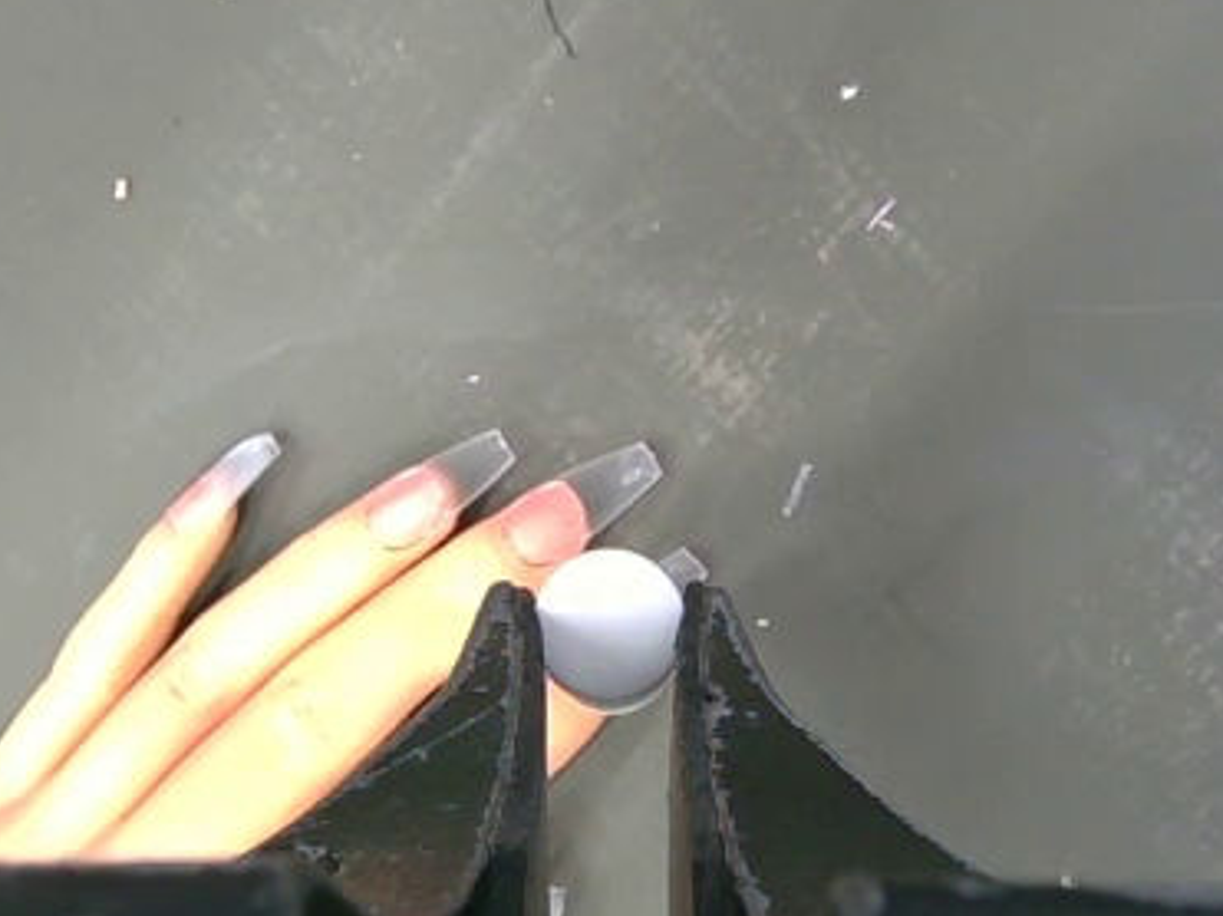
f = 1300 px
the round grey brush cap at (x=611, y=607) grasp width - 1.3 cm
